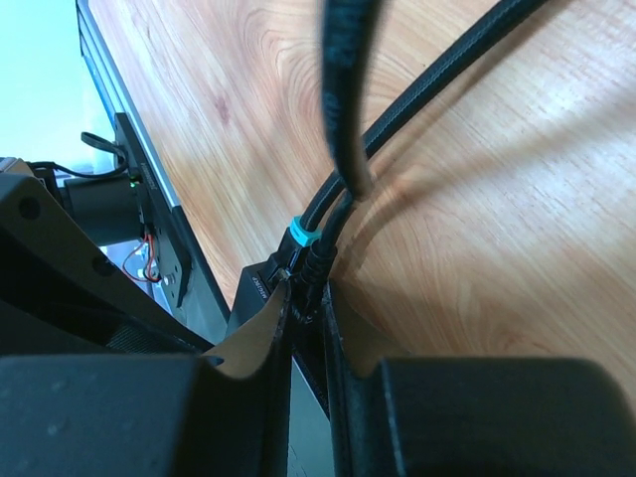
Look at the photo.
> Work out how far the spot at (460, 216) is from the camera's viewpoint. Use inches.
Looks like 3.9 inches.
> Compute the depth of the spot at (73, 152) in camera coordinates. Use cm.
I'd estimate 63.6 centimetres.
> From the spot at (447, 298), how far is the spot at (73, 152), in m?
approx 0.704 metres
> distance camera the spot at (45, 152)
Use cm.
Close to 61.1 centimetres.
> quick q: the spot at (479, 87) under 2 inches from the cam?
No.
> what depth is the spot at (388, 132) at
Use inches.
4.1 inches from the camera.
